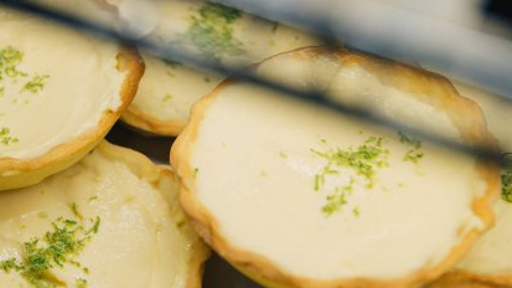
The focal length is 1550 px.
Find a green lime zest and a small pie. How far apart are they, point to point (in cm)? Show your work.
Green lime zest: pixel (53, 252), depth ≈ 41.1 cm
Small pie: pixel (335, 178), depth ≈ 40.1 cm
Offset in the image plane ≈ 7.5 cm
Depth offset = 41.1 - 40.1 = 1.0 cm
Total distance = √(offset in the image plane² + depth offset²) = √(7.5² + 1.0²) = 7.6 cm
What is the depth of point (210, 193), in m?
0.395
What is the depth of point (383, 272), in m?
0.376
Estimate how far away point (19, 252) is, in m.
0.414
